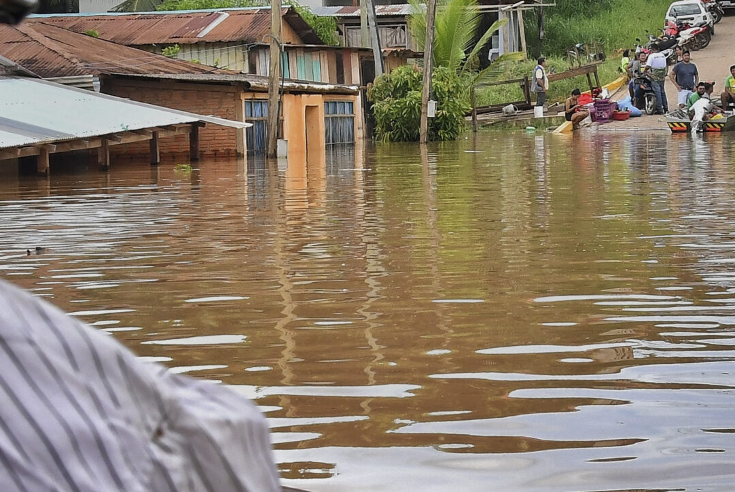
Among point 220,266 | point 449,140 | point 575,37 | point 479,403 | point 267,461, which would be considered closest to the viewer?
point 267,461

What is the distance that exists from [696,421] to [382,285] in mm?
3982

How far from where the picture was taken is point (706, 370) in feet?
22.4

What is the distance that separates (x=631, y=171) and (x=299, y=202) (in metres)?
5.23

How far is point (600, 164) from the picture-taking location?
21.8 metres

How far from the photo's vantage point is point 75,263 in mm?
11184

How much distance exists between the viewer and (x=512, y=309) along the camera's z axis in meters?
8.66

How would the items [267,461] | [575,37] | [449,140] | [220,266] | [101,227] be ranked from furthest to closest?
[575,37] > [449,140] > [101,227] > [220,266] > [267,461]

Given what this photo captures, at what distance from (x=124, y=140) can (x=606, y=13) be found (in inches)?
1172

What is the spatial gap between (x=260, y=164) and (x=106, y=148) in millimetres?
3186

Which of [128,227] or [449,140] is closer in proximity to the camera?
[128,227]

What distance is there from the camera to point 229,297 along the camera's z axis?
933cm

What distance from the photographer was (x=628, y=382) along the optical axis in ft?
21.8

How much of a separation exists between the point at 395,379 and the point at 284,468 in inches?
55.8

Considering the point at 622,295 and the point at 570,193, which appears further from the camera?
the point at 570,193

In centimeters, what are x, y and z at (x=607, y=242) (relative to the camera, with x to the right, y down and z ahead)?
(184, -2, 1177)

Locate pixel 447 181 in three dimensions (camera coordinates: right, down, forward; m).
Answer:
(1.03, -0.84, 19.76)

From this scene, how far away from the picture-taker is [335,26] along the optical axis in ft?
128

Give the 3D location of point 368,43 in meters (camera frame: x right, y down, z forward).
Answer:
(0.03, -5.57, 42.11)

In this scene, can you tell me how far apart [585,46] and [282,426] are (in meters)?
42.5

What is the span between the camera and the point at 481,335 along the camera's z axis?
25.9ft

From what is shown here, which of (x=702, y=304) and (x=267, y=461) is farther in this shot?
(x=702, y=304)

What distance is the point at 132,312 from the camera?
8810 mm
